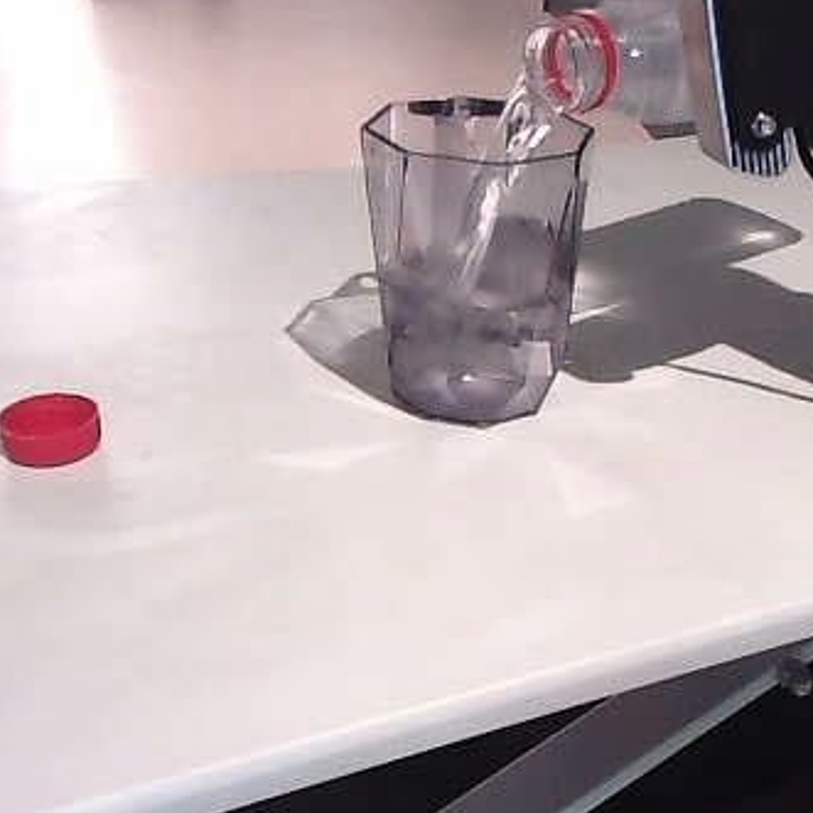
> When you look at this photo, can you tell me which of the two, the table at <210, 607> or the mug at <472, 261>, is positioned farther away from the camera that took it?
The mug is farther.
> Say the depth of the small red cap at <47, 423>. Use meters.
0.392 meters, roughly.
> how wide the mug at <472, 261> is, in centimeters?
Close to 7.4 centimeters.
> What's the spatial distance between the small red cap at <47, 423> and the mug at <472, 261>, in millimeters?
159 millimeters or so.
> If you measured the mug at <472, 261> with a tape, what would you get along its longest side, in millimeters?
It comes to about 123 millimeters.
